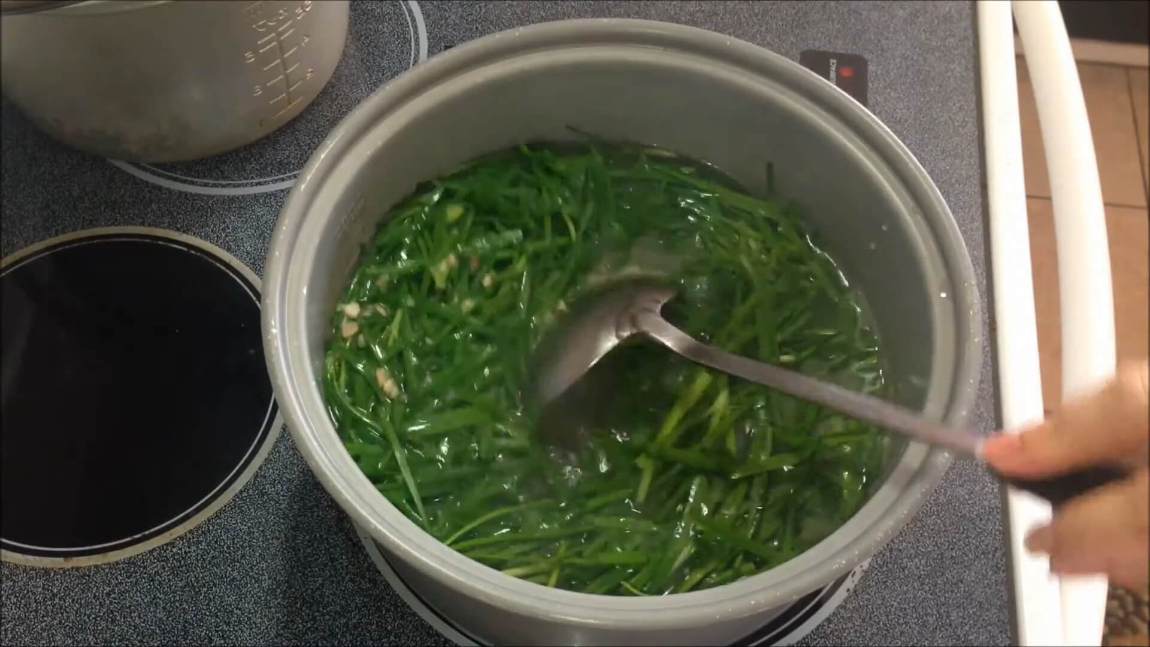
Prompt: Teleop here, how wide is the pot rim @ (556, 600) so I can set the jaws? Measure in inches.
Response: Around 10.0 inches across.

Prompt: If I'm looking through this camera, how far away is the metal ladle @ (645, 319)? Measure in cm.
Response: 53.1 centimeters from the camera.

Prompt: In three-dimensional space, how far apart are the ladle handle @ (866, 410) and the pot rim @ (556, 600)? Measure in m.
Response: Around 0.130 meters, point to point.

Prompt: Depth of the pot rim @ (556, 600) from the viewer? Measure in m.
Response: The camera is 0.407 meters from the pot rim @ (556, 600).

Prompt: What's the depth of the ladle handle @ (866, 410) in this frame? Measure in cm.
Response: The depth is 43.7 centimeters.

